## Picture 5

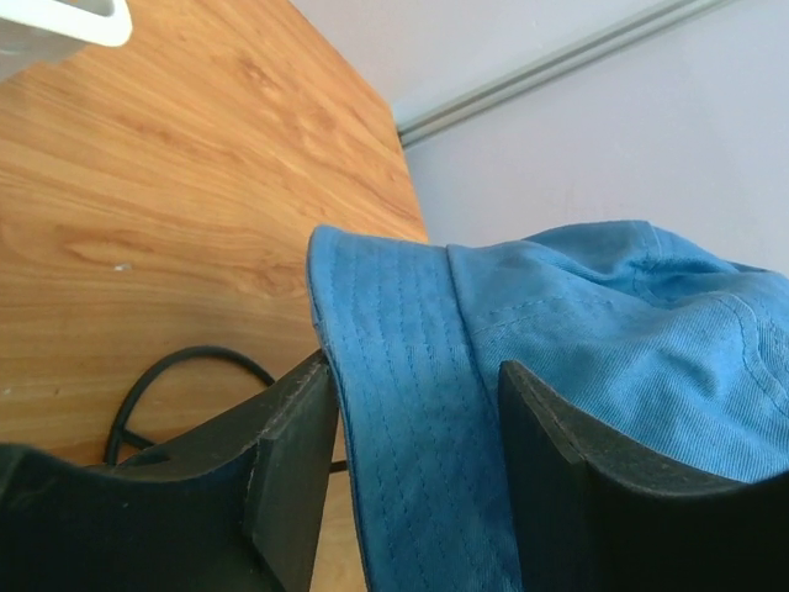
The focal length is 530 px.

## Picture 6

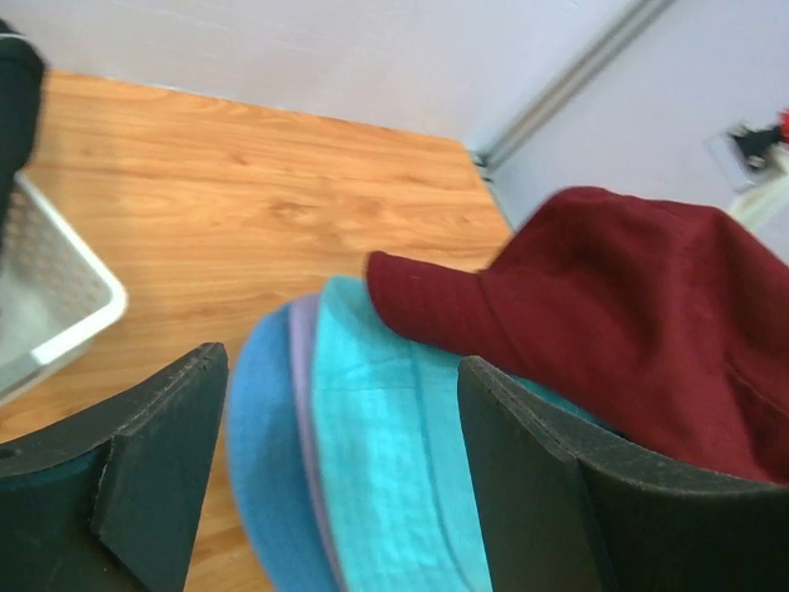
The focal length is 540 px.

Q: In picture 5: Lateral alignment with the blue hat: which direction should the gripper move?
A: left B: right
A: B
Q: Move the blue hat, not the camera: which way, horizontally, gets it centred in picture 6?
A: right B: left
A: A
